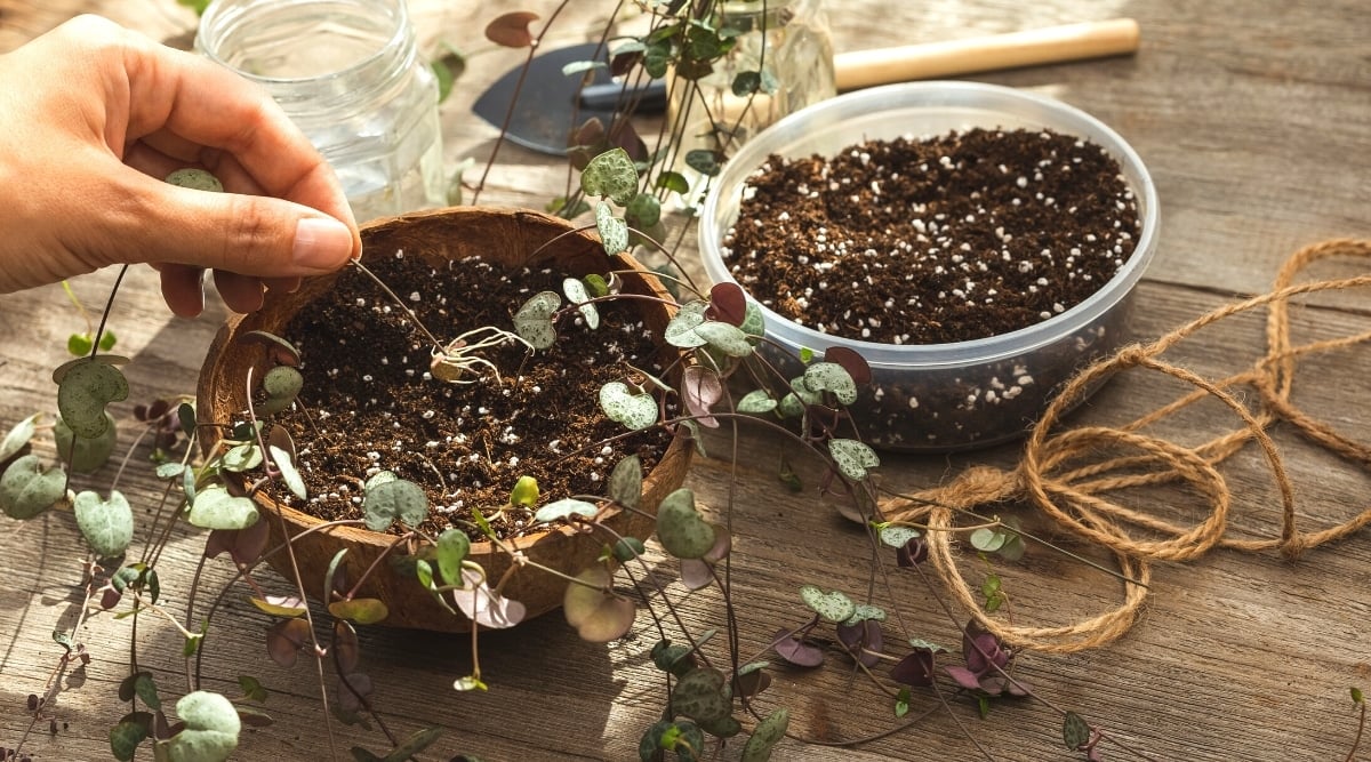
The camera's distance to the wooden trowel handle comes out to 73.7 cm.
In the comparison between the metal garden trowel and point (1117, 446), the closer to the camera is point (1117, 446).
Of point (103, 527) and point (925, 246), the one farther from the camera is point (925, 246).
In camera coordinates, point (608, 527) has a depth of 51.9 cm.
In this image, the depth of the translucent plastic bowl is roughly 58.7 cm.
